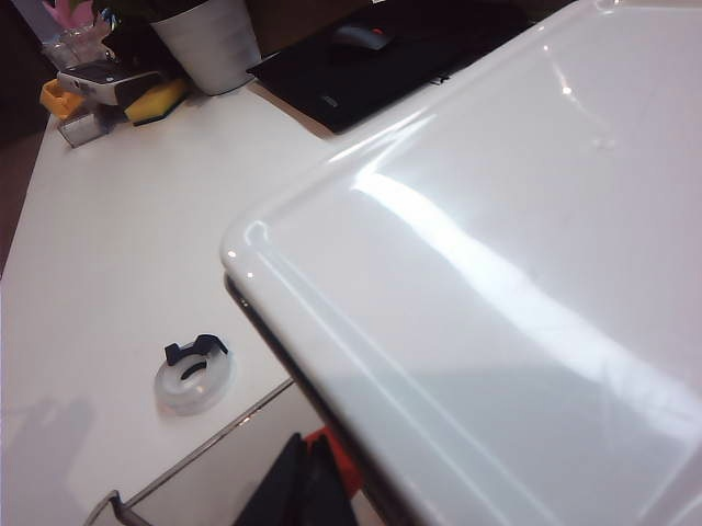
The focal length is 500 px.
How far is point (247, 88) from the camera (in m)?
0.821
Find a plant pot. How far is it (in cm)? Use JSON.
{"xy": [211, 38], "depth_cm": 79.4}
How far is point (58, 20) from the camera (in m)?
1.526
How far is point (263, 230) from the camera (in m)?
0.132
